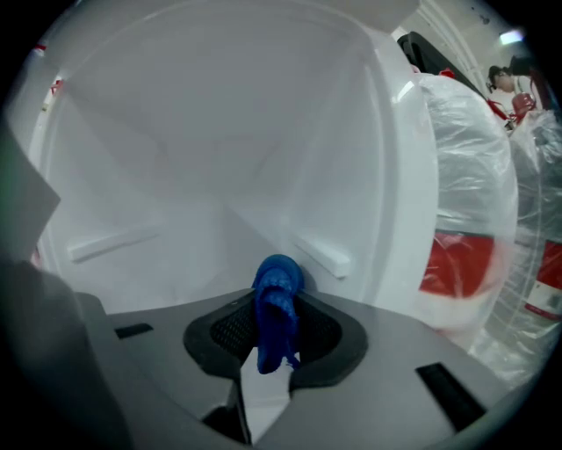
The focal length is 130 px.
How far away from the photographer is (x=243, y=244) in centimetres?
19.2

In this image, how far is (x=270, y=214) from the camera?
7.53 inches

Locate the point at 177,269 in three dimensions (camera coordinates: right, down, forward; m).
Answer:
(-0.166, 0.074, 0.175)

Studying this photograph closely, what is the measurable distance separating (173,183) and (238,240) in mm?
129

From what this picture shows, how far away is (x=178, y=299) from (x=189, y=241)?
117 millimetres

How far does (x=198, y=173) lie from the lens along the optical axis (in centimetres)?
16.3

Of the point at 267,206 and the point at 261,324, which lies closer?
the point at 261,324

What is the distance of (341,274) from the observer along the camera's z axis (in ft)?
0.23

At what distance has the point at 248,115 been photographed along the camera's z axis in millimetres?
160

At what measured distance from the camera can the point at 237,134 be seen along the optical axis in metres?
0.16

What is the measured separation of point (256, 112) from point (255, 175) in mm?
99

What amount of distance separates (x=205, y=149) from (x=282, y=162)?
11.1cm

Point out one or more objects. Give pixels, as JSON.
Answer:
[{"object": "bunched blue cloth", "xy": [276, 310]}]

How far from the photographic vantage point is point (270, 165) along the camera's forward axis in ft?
0.58

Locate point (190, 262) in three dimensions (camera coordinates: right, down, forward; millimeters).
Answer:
(-142, 61, 179)

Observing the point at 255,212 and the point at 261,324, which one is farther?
the point at 255,212

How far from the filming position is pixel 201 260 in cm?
18.2
